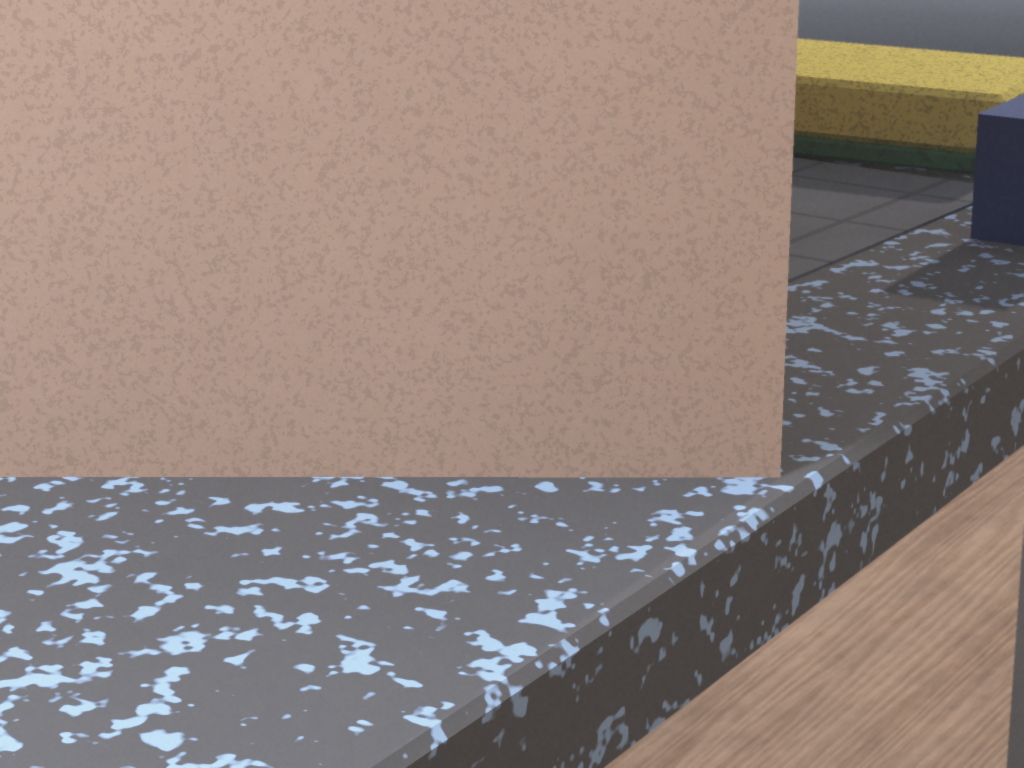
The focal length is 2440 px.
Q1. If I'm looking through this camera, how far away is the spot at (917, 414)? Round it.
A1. Relative to the camera, the spot at (917, 414) sits at a depth of 20 inches.

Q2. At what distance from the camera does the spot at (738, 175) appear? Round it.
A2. From the viewpoint of this photo, the spot at (738, 175) is 18 inches away.

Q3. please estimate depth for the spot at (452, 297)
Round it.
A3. The spot at (452, 297) sits 18 inches from the camera.

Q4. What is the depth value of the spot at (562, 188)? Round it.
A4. In camera coordinates, the spot at (562, 188) has a depth of 18 inches.

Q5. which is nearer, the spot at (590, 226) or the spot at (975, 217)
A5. Weighing the spot at (590, 226) against the spot at (975, 217) for camera distance, the nearer is the spot at (590, 226).

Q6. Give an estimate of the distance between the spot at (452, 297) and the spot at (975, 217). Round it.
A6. As the crow flies, the spot at (452, 297) to the spot at (975, 217) is 9 inches.

